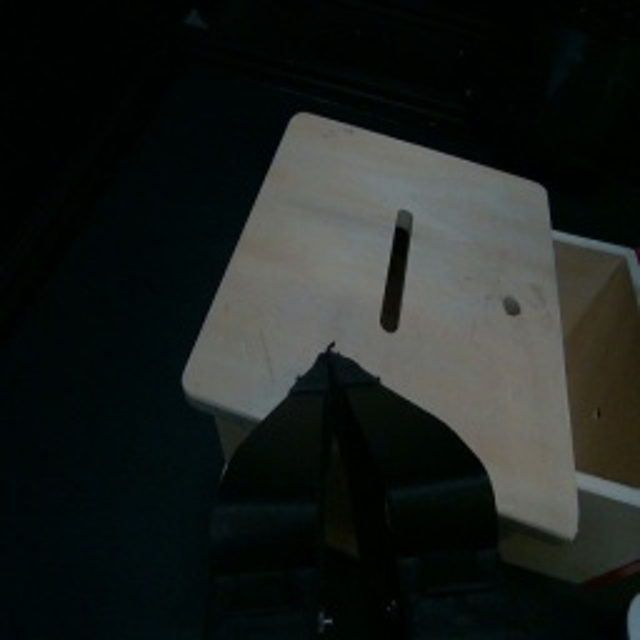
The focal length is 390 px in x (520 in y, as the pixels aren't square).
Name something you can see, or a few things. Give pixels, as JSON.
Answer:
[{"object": "tan box", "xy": [413, 301]}]

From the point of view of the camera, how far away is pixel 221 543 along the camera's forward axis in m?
0.069

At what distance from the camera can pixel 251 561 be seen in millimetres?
70

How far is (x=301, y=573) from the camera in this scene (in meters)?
0.070

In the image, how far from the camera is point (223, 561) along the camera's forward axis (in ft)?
0.228

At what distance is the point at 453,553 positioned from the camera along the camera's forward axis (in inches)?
2.81

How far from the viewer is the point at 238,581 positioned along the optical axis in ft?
0.227

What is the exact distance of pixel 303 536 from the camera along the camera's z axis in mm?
70
